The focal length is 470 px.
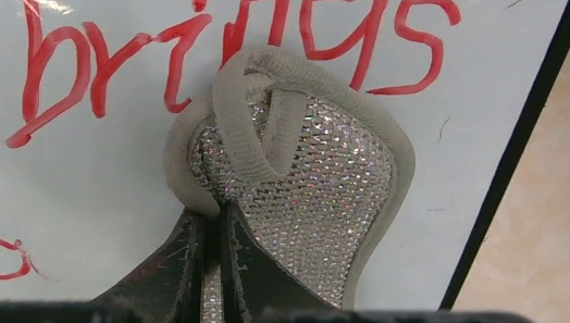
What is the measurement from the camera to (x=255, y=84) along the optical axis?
124 mm

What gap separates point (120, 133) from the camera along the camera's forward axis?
5.52 inches

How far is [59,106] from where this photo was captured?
0.132m

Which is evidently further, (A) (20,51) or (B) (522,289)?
(B) (522,289)

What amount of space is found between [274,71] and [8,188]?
0.100 metres

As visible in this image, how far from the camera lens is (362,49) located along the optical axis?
0.133 meters

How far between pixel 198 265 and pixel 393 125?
74 millimetres

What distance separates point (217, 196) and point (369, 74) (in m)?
0.056

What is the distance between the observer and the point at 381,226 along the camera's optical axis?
5.93 inches

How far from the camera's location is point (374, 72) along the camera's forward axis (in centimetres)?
13.8

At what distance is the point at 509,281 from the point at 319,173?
18.8 centimetres

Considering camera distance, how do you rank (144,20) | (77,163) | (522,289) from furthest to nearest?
(522,289) → (77,163) → (144,20)

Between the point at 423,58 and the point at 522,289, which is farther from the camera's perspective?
the point at 522,289

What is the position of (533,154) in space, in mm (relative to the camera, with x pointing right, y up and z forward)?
(137, 4, 278)

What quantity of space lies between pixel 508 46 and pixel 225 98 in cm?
8.2

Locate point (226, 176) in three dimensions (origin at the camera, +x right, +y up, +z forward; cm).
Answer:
(-1.7, -0.4, 13.1)

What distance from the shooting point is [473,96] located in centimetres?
14.7

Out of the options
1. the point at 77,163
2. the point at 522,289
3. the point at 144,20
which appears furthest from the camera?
the point at 522,289

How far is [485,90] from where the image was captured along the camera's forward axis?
14.6 centimetres

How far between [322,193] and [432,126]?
41mm

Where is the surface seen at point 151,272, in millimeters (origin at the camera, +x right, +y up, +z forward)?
(-26, -21, 88)

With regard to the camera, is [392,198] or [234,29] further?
[392,198]

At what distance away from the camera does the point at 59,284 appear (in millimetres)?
174
